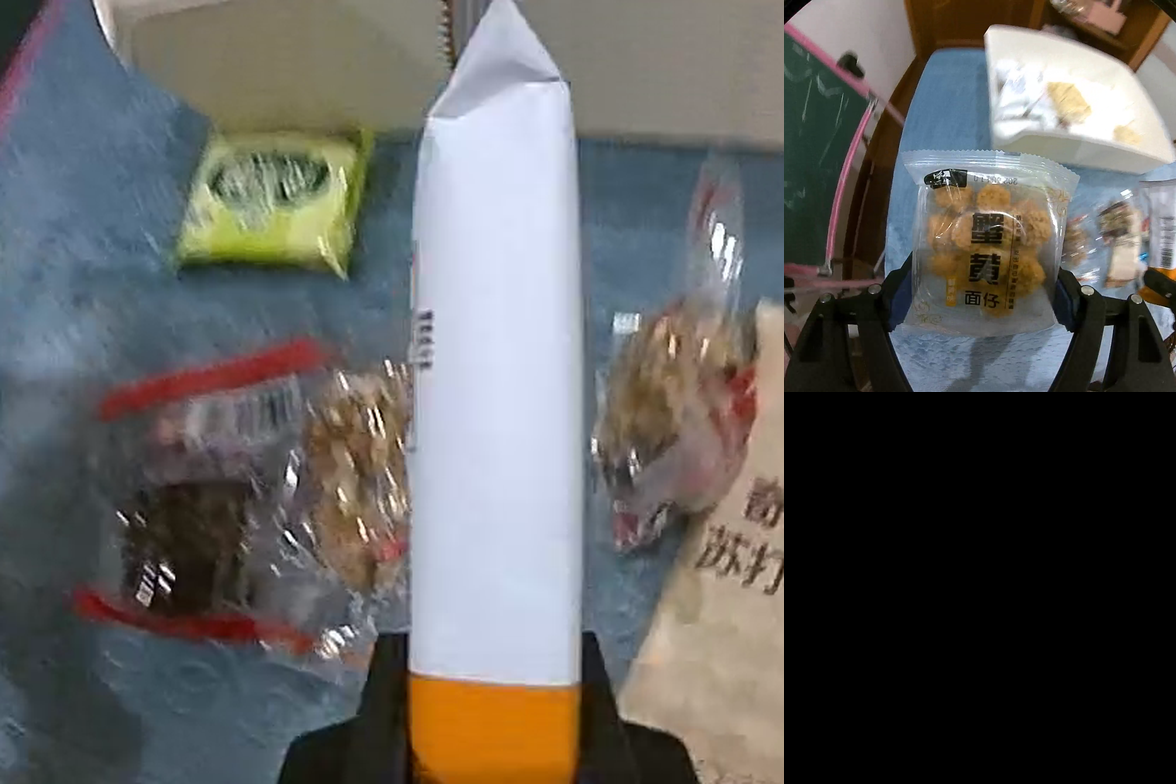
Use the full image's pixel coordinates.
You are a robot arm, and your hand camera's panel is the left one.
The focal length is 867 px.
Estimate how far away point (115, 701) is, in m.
0.24
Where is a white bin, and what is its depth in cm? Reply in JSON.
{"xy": [666, 70], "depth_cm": 19.9}
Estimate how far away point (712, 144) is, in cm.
23.3
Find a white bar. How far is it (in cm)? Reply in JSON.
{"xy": [496, 366], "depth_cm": 9.2}
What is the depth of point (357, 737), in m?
0.09
